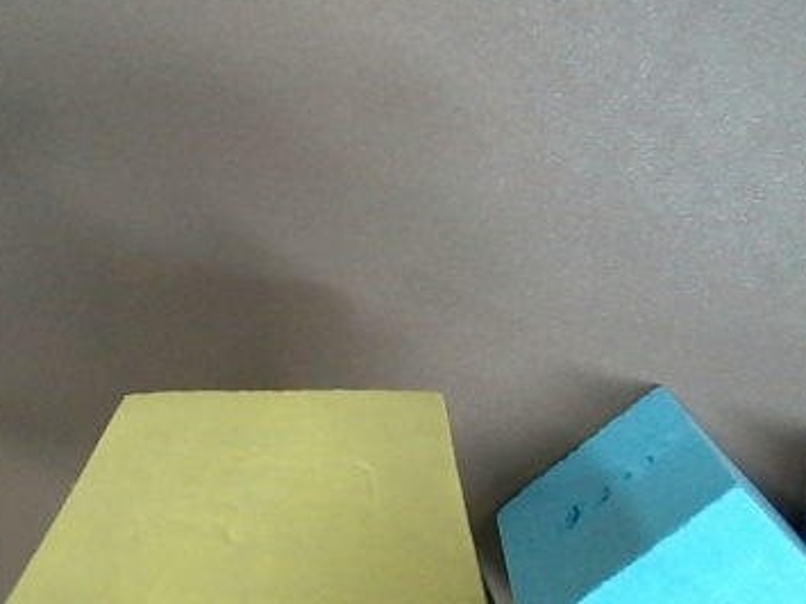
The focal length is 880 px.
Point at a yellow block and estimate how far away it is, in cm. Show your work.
Position in the image: (246, 602)
Edge pixels: (14, 589), (480, 589)
Apparent size = 480 - 14 = 466 px
Physical size: about 6.0 cm
Distance = focal length * physical size / apparent size = 880 * 6.0 / 466 = 11.3 cm
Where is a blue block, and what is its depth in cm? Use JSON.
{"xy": [643, 541], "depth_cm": 18.8}
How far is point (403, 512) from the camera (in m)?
0.127
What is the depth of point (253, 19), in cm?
22.7
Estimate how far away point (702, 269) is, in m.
0.228
